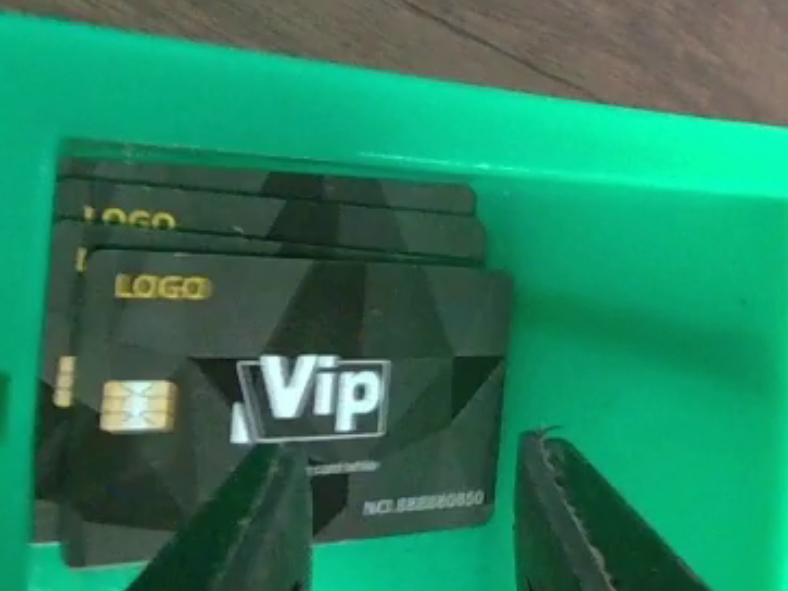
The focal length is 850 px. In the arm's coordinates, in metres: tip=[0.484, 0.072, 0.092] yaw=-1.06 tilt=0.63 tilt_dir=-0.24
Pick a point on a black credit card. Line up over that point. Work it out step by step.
Black credit card: at (209, 357)
Going straight down, the gripper lands at: (253, 378)
Gap right in the image ≈ -0.009 m
Gap up in the image ≈ 0.005 m
Image right, in the arm's axes = (cos(yaw), sin(yaw)) = (cos(-1.06), sin(-1.06)) = (0.489, -0.872)
Image up, in the arm's axes = (-sin(yaw), cos(yaw)) = (0.872, 0.489)
Move = gap right × image right + gap up × image up = -0.009 × (0.489, -0.872) + 0.005 × (0.872, 0.489) = (0.000, 0.010) m
Goal = tip + move = (0.484, 0.072) + (0.000, 0.010) = (0.484, 0.082) m
Length of the move = √(0.000² + 0.010²) = 0.010 m
Lined up to begin with (within 0.02 m)? 0.010 < 0.02, so yes
